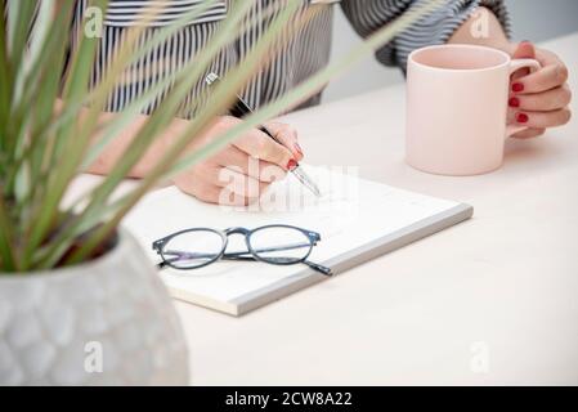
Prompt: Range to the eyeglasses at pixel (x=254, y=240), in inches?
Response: 51.5 in

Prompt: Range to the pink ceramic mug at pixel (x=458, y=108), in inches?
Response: 57.4 in

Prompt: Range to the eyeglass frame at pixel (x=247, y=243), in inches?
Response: 50.2 in

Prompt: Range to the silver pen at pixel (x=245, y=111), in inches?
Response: 56.3 in

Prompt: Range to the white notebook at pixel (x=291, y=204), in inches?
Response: 54.9 in

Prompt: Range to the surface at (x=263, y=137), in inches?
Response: 55.1 in

